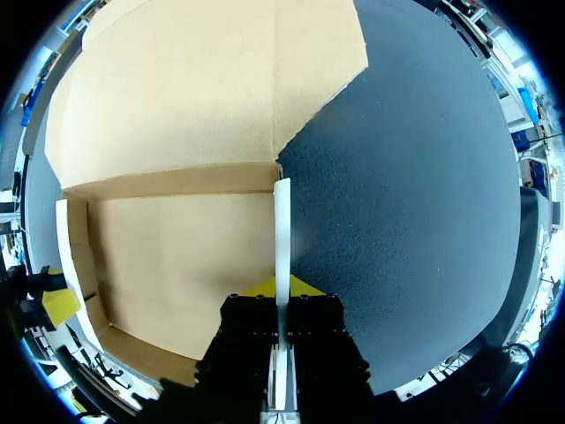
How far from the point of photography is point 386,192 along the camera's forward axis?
0.356 feet

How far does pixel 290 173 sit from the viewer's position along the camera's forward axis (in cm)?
10.8

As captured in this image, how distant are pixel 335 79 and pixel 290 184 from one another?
3.40 inches

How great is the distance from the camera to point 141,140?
98mm

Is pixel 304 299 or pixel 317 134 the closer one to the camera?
pixel 304 299

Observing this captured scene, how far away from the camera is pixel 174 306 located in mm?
100

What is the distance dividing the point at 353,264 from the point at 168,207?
0.122 meters

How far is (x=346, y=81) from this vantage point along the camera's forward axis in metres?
0.107

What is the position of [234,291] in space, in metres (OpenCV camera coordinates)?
(-0.030, 0.047, 0.101)

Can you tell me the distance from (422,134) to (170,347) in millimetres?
269

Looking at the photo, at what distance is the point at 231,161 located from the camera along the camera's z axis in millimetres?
101

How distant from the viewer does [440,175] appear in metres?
0.109

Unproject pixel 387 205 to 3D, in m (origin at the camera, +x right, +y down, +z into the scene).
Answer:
(0.067, -0.005, 0.109)

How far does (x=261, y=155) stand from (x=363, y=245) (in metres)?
0.082

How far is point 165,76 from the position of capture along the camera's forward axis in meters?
0.097

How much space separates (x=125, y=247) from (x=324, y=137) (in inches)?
6.36

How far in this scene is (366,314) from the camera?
11.0 centimetres

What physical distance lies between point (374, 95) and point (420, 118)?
4.6cm

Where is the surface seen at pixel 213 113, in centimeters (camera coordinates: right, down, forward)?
(-4.6, -6.4, 10.2)

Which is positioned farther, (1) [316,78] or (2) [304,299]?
(1) [316,78]

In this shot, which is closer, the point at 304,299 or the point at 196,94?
the point at 304,299
